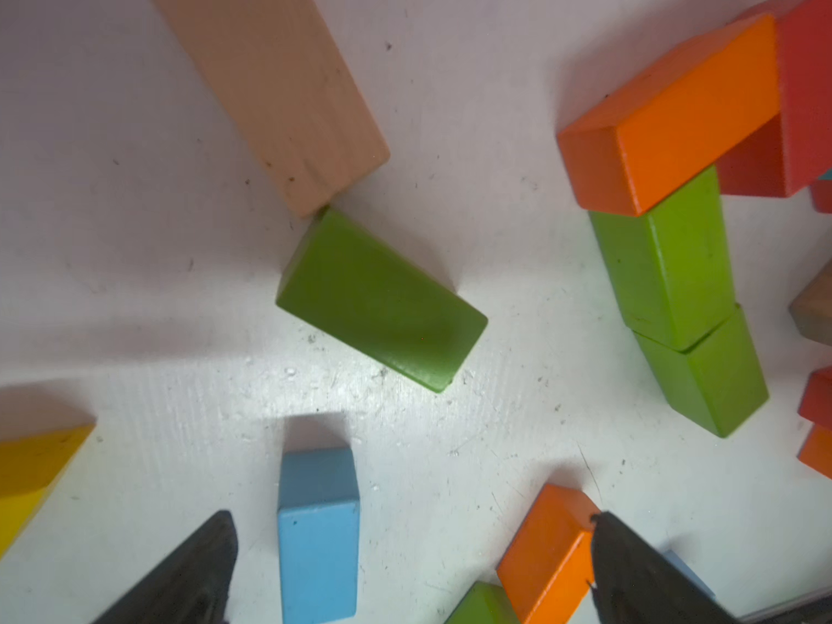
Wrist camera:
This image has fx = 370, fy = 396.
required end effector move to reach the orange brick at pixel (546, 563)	Right by 68 millimetres, down by 91 millimetres and forward by 48 millimetres.
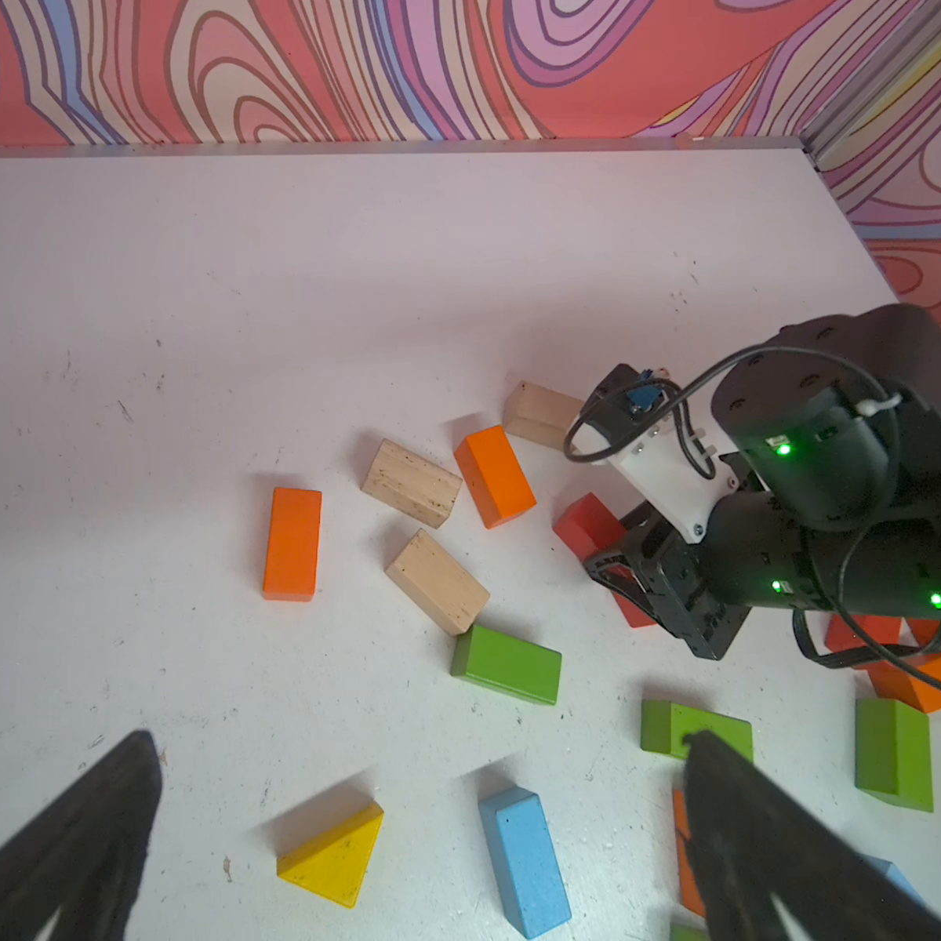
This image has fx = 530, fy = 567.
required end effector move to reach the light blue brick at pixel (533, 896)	Right by 64 millimetres, down by 231 millimetres and forward by 90 millimetres.
